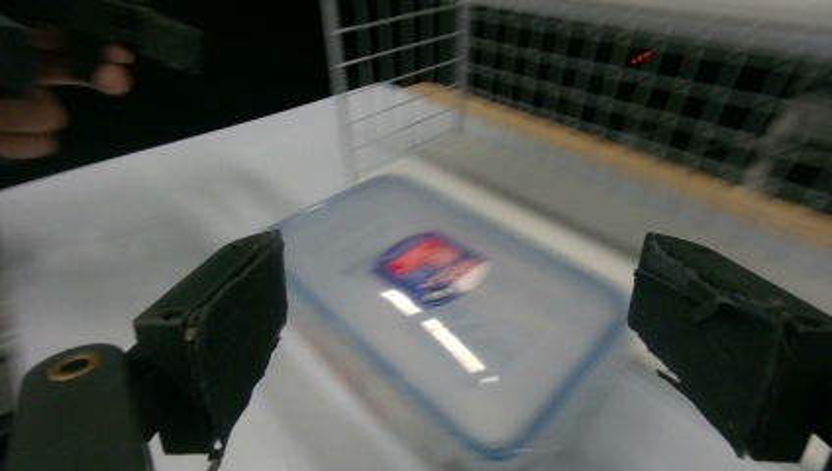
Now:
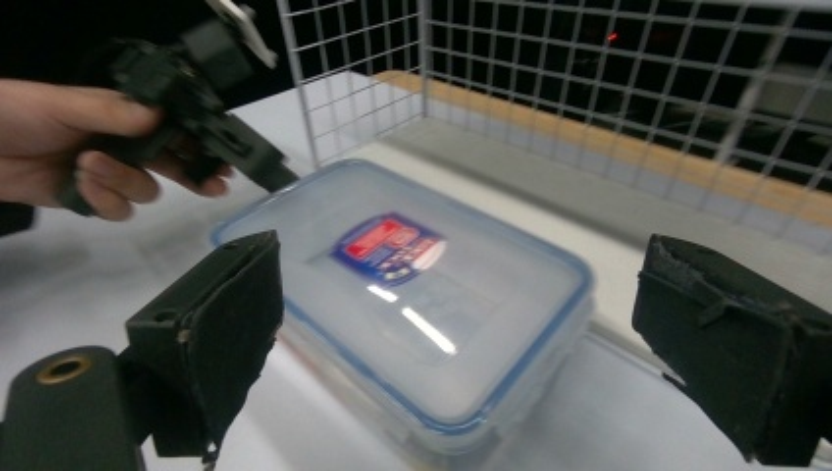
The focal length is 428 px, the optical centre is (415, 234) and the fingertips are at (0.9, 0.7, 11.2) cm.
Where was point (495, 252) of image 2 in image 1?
[537, 277]
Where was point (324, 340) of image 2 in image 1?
[367, 358]
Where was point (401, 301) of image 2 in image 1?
[443, 322]
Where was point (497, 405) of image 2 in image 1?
[538, 434]
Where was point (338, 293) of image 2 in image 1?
[380, 310]
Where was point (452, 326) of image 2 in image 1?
[494, 351]
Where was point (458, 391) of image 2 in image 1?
[499, 417]
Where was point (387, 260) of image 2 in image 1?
[429, 279]
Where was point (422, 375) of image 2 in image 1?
[464, 399]
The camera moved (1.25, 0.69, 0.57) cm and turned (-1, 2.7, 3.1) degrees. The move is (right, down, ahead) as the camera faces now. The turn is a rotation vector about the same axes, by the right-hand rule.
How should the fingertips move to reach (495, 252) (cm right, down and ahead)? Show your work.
Match in image 1: (537, 277)
Lens distortion: small
Without the rotation = (537, 277) rotated by (1, -2.7, -3.1) degrees = (517, 263)
Shift in x = 517 - 495 = 22 px
Pixels from centre = 517 - 415 = 102 px
Depth = (focal length * move right - pixels from centre * move ahead) / shift = (428 * 1.25 - 102 * 0.57) / 22 = (535 - 58.14) / 22 = 476.86 / 22 = 21.7 cm
Right of the camera = (x - centre x) * depth / focal length = (495 - 415) * 21.7 / 428 = 4.1 cm
Down from the camera = (y - centre y) * depth / focal length = (252 - 234) * 21.7 / 428 = 0.9 cm
Offset = (right, down, depth) - fingertips = (4.1, 0.9, 21.7) - (0.9, 0.7, 11.2) = (3.2, 0.2, 10.5) cm
Between the fingers? no
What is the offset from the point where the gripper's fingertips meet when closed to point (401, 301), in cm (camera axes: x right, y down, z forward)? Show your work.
Match in image 1: (443, 322)
Lens distortion: small
Without the rotation = (443, 322) rotated by (1, -2.7, -3.1) degrees = (427, 313)
Shift in x = 427 - 401 = 26 px
Pixels from centre = 427 - 415 = 12 px
Depth = (focal length * move right - pixels from centre * move ahead) / shift = (428 * 1.25 - 12 * 0.57) / 26 = (535 - 6.84) / 26 = 528.16 / 26 = 20.3 cm
Right of the camera = (x - centre x) * depth / focal length = (401 - 415) * 20.3 / 428 = -0.7 cm
Down from the camera = (y - centre y) * depth / focal length = (301 - 234) * 20.3 / 428 = 3.2 cm
Offset = (right, down, depth) - fingertips = (-0.7, 3.2, 20.3) - (0.9, 0.7, 11.2) = (-1.6, 2.5, 9.1) cm
Between the fingers? no
